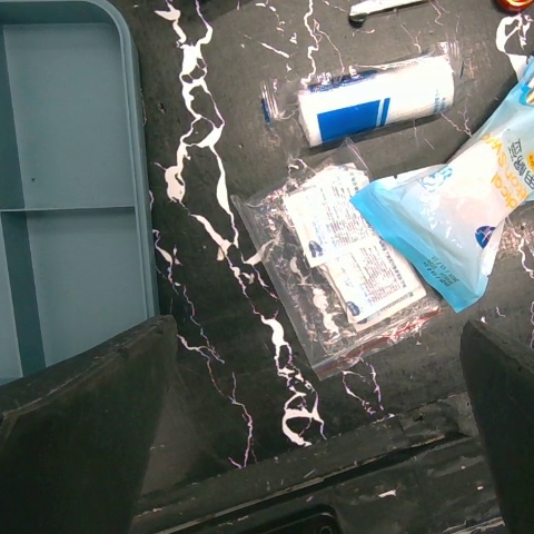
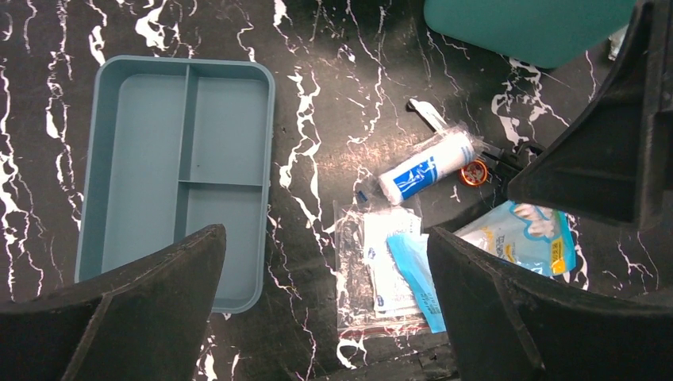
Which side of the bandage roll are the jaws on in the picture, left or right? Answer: left
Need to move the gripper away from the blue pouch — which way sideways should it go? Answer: left
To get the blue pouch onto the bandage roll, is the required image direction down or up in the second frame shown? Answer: up
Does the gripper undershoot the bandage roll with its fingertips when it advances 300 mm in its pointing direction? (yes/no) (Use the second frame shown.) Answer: no
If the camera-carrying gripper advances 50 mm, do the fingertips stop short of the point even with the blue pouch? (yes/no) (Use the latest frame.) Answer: yes
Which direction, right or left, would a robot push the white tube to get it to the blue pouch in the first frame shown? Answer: right
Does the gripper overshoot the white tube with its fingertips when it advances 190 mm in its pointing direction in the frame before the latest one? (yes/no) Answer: yes
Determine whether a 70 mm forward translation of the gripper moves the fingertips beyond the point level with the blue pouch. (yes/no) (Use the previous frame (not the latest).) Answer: no
